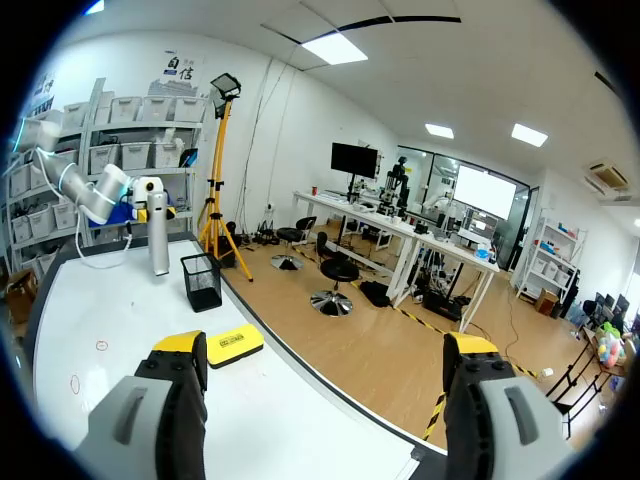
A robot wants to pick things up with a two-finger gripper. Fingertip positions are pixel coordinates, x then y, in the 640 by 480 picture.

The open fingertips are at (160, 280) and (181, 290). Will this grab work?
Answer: No

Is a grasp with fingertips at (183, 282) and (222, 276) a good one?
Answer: Yes

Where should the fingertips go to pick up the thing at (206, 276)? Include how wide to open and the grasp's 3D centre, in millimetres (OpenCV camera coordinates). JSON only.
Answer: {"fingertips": [[183, 282], [222, 274]], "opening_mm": 90, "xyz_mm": [-254, 71, 383]}

